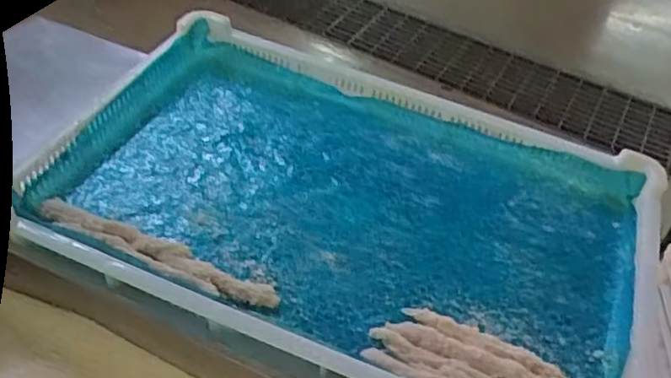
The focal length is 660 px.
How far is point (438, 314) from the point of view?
58.1 centimetres

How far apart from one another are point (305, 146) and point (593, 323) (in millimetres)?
344

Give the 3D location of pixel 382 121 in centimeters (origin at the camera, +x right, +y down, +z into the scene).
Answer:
(5.6, -8.1, 78.2)

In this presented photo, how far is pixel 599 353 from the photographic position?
22.68 inches

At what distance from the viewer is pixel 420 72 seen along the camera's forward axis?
8.307 ft

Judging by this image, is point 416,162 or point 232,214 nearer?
point 232,214

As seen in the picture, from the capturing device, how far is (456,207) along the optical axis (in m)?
0.697

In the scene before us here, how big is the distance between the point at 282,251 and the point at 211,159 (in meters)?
0.149

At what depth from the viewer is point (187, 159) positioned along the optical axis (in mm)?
699

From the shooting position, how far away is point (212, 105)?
2.518 feet

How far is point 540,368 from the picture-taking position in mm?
543

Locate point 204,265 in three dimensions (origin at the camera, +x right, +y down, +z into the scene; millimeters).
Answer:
(-118, 69, 592)

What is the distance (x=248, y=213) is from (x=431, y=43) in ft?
6.537

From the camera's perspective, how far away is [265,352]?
1.692 feet

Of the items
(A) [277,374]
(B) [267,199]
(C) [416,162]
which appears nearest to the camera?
(A) [277,374]

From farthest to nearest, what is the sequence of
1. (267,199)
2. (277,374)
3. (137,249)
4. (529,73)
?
(529,73) > (267,199) > (137,249) > (277,374)

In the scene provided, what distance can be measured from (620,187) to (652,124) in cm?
191.9

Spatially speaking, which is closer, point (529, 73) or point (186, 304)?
point (186, 304)

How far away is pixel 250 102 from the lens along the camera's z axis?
0.788 m

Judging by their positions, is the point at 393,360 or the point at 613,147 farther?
the point at 613,147

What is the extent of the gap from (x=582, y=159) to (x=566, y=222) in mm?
82

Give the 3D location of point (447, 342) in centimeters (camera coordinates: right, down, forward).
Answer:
(9.5, 13.0, 55.8)

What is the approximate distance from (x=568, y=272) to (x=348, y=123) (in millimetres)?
293
